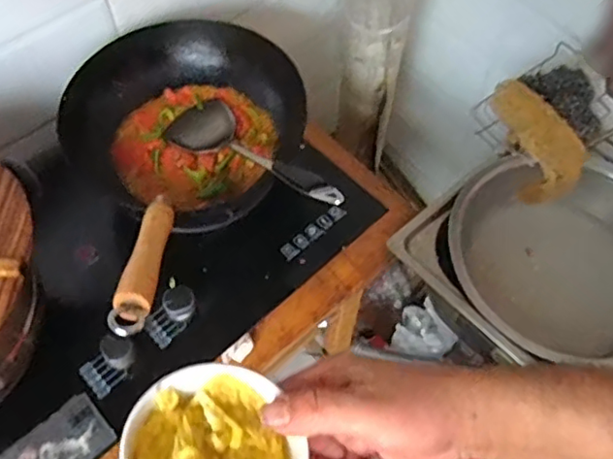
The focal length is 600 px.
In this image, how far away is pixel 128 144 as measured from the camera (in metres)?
0.827

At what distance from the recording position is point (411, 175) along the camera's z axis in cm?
161.7

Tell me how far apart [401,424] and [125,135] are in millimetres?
628

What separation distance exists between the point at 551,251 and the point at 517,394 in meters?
0.739

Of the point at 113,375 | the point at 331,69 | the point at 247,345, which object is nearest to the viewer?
the point at 113,375

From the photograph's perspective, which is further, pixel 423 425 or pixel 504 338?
pixel 504 338

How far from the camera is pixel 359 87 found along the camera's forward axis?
1.170 meters

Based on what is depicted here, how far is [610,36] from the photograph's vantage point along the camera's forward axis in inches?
28.74

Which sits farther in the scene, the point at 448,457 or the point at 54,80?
the point at 54,80

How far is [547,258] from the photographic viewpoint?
1.021 meters

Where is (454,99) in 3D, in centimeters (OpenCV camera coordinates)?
(31.9, -28.1, 131.3)

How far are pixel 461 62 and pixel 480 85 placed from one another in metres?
0.062

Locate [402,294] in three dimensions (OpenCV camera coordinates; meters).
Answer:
(0.239, 0.163, 1.529)

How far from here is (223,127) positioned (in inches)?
33.26

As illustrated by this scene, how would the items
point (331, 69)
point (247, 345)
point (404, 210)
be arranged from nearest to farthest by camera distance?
point (247, 345) → point (404, 210) → point (331, 69)

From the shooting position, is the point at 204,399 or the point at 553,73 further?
the point at 553,73

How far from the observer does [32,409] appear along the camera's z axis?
791 mm

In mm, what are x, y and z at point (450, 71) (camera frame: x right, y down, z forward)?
(298, -328, 1256)

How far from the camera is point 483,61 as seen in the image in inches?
46.18

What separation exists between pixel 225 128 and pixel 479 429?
0.596 m

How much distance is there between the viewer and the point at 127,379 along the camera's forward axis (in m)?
0.759

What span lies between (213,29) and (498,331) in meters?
0.585

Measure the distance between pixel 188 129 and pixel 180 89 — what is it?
0.084 m
